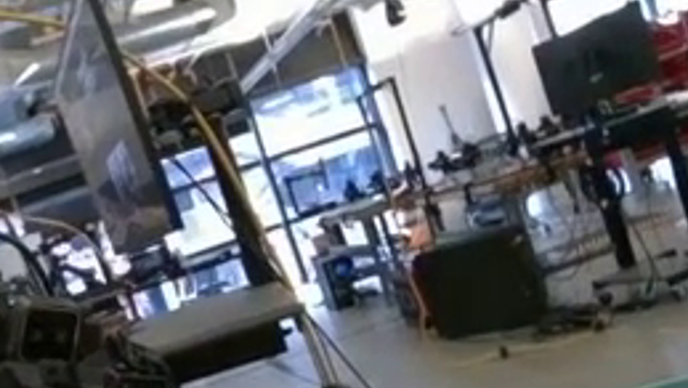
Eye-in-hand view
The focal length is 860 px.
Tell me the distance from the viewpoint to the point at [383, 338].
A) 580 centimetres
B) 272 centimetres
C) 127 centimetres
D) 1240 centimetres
A
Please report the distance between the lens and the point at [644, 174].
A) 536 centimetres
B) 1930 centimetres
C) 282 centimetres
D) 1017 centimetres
A
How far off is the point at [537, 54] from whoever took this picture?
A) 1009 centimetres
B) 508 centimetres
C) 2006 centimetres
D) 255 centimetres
B
